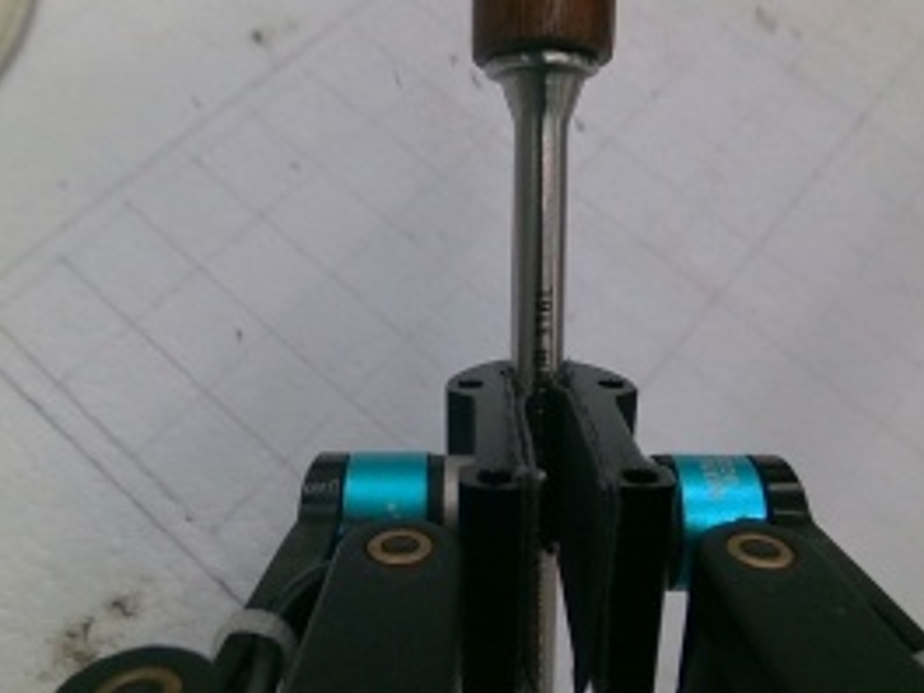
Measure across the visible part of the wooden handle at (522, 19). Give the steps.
Real size ~ 1.5 cm
Edges: (474, 19), (610, 19)
Size in pixels = 610 - 474 = 136 px
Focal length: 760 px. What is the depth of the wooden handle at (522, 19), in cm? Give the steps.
Depth = focal length * real size / size in pixels = 760 * 1.5 / 136 = 8.4 cm
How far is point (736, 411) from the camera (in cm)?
17.5
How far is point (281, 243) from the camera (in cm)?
18.0
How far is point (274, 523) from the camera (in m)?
0.156
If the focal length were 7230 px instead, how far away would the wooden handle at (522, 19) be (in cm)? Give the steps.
Depth = focal length * real size / size in pixels = 7230 * 1.5 / 136 = 79.7 cm
